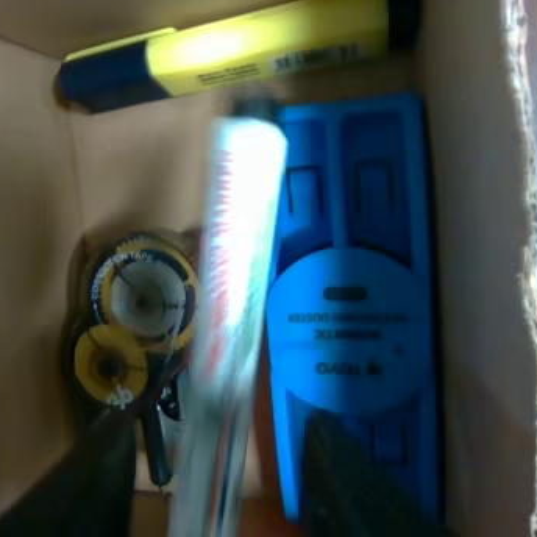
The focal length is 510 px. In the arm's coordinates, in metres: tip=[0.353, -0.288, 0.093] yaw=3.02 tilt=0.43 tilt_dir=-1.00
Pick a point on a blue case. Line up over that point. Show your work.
Blue case: at (352, 312)
Going straight down, the gripper lands at: (209, 436)
Gap right in the image ≈ 0.024 m
Gap up in the image ≈ 0.010 m
Image right, in the arm's axes = (cos(yaw), sin(yaw)) = (cos(3.02), sin(3.02)) = (-0.993, 0.121)
Image up, in the arm's axes = (-sin(yaw), cos(yaw)) = (-0.121, -0.993)
Move = gap right × image right + gap up × image up = 0.024 × (-0.993, 0.121) + 0.010 × (-0.121, -0.993) = (-0.025, -0.007) m
Target = tip + move = (0.353, -0.288) + (-0.025, -0.007) = (0.328, -0.295) m
Length of the move = √((-0.025)² + (-0.007)²) = 0.026 m
Lined up before the move (within 0.02 m)? 0.026 ≥ 0.02, so no
